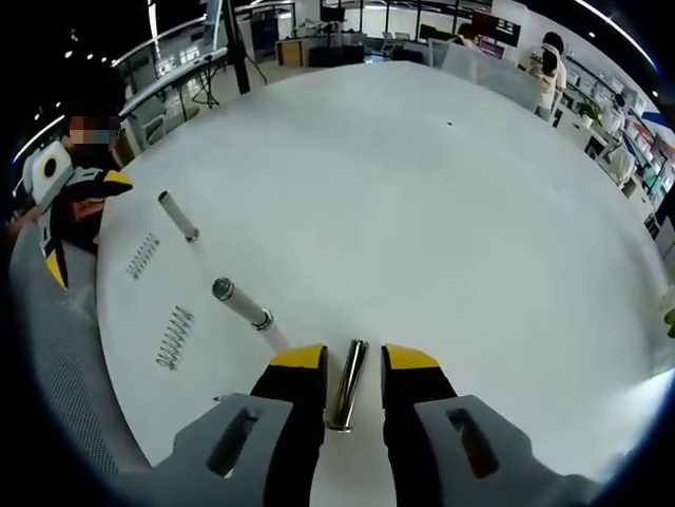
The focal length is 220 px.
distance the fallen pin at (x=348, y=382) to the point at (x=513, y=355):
125 millimeters
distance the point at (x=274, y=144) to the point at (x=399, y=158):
165 millimeters
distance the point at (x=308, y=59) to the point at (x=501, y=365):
5004 millimeters
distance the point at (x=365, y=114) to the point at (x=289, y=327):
335 millimeters
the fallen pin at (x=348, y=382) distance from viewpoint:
114 millimeters
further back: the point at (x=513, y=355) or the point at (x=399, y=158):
The point at (x=399, y=158)
